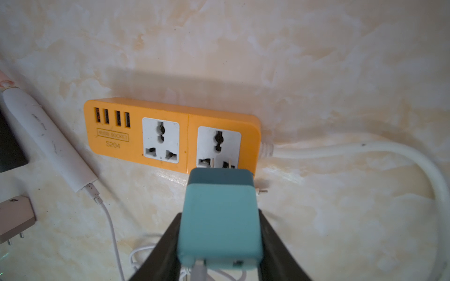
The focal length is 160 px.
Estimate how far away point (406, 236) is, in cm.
13.5
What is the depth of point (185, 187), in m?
0.171
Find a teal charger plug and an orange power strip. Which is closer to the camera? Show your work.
Teal charger plug: at (219, 235), depth ~ 7.4 cm
Orange power strip: at (175, 138), depth ~ 12.6 cm
Comparison: 7.4 < 12.6
Answer: teal charger plug
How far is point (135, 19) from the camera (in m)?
0.141
